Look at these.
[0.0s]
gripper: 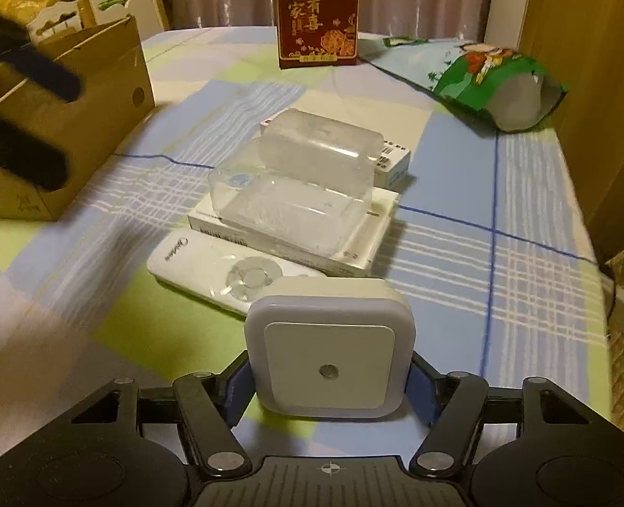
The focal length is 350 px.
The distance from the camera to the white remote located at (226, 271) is 202 millimeters.
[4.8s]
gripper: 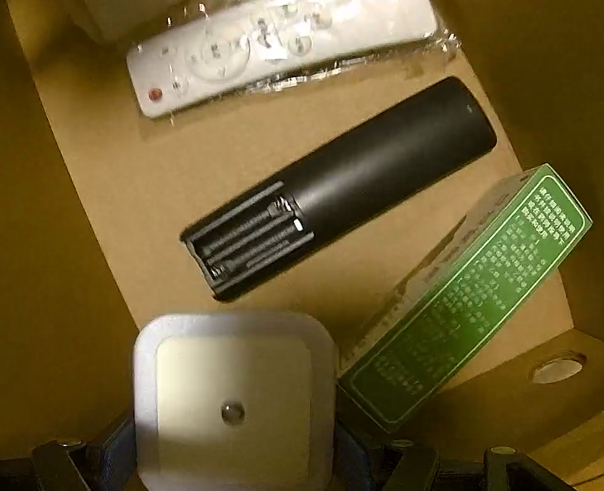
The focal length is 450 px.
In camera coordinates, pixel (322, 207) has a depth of 200 millimeters.
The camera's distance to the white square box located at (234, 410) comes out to 109 millimeters.
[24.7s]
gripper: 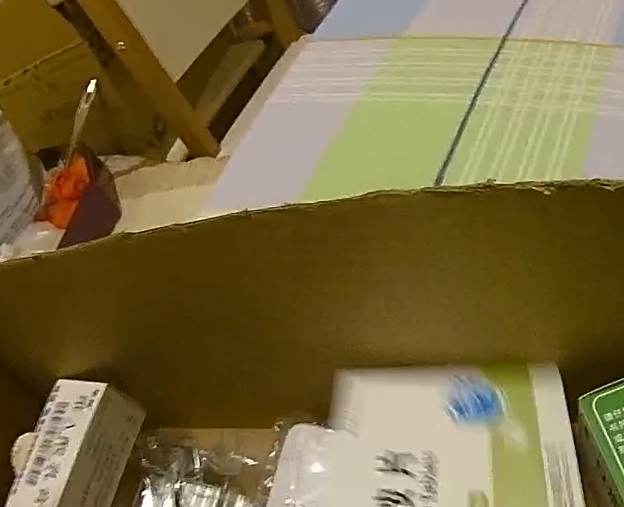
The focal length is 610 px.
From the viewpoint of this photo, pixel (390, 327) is 183 millimeters away.
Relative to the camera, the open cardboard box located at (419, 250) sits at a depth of 154 millimeters.
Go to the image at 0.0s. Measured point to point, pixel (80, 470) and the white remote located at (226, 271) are 159 millimeters apart.
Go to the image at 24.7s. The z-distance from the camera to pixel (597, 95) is 328 millimeters.
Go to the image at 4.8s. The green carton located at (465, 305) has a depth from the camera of 152 millimeters.
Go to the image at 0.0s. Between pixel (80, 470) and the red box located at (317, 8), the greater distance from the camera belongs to the red box located at (317, 8).
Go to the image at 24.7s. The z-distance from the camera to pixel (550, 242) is 141 millimeters.
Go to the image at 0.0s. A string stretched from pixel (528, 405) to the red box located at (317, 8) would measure 468 millimeters.
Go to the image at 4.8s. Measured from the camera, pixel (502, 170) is 205 millimeters away.
